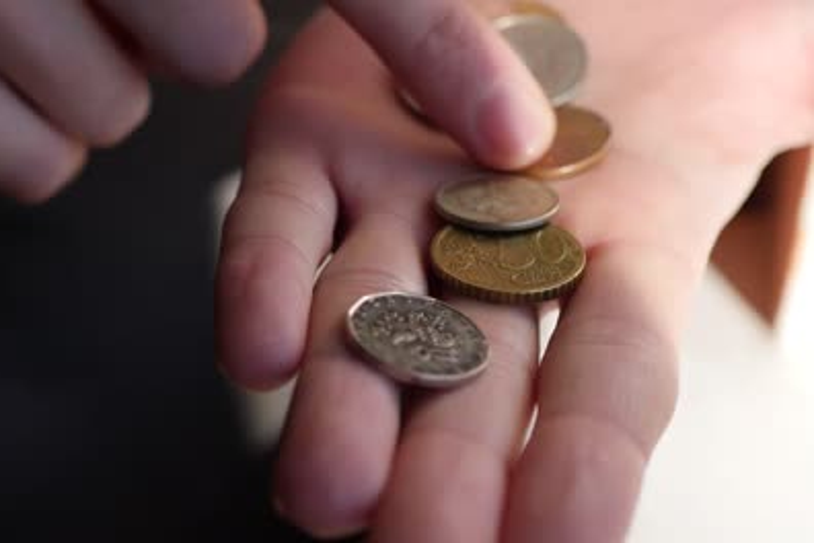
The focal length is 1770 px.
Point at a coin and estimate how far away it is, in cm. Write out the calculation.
Pixel: (508, 264)
Edge pixels: (432, 260), (584, 266)
Apparent size = sqrt((584 - 432)^2 + (266 - 260)^2) = 152 px
Real size: about 2.4 cm
Distance = focal length * real size / apparent size = 1770 * 2.4 / 152 = 27.9 cm
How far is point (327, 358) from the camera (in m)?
0.250
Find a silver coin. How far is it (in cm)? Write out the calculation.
Pixel: (418, 338)
Edge pixels: (348, 315), (486, 363)
Apparent size = sqrt((486 - 348)^2 + (363 - 315)^2) = 146 px
Real size: about 2.1 cm
Distance = focal length * real size / apparent size = 1770 * 2.1 / 146 = 25.5 cm
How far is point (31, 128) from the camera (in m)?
0.316
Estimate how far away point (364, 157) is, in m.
0.307
